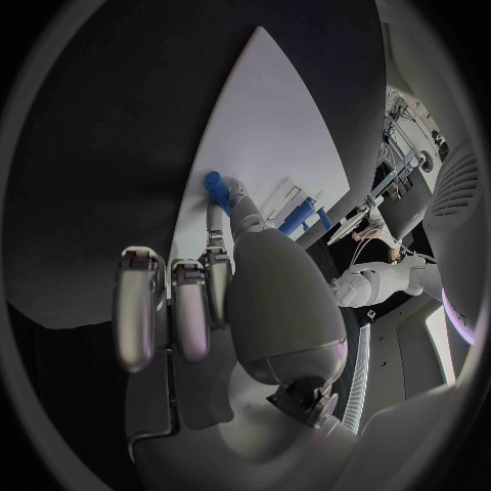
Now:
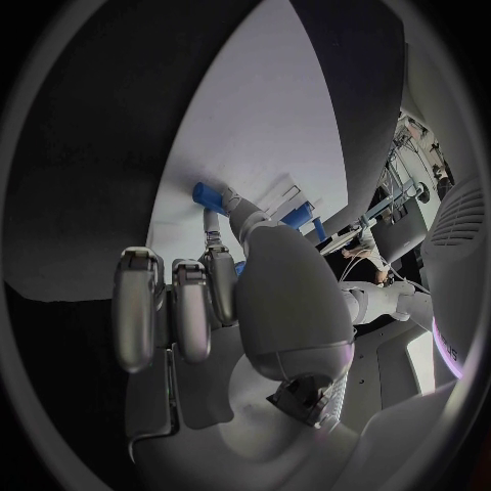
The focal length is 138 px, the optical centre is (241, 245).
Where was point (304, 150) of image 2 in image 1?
[299, 154]
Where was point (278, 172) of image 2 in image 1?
[279, 177]
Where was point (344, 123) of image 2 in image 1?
[332, 121]
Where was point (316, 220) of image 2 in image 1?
[320, 211]
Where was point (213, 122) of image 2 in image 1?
[222, 150]
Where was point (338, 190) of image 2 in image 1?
[337, 179]
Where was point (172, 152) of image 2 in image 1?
[191, 180]
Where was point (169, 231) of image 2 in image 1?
[190, 243]
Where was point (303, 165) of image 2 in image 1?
[300, 166]
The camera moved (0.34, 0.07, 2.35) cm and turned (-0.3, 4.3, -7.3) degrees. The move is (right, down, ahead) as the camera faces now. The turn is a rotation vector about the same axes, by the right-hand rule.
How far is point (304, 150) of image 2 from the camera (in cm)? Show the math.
In image 1: (299, 154)
Lens distortion: too large to triangulate
Depth ~ 11.7 cm
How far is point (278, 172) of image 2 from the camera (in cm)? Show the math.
In image 1: (279, 177)
Lens distortion: too large to triangulate
Depth ~ 13.3 cm
